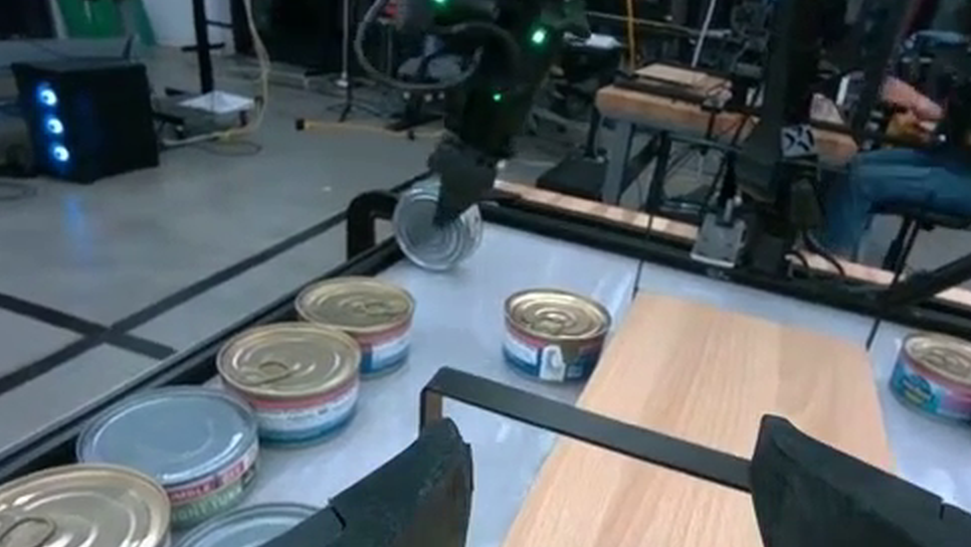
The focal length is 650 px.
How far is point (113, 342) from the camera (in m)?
2.217
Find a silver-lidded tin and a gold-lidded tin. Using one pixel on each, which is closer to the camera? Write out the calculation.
Silver-lidded tin: at (177, 433), depth ~ 36.5 cm
Gold-lidded tin: at (67, 525), depth ~ 28.8 cm
Compare the depths: 28.8 < 36.5
Answer: gold-lidded tin
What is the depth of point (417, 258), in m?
0.685
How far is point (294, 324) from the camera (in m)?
0.466
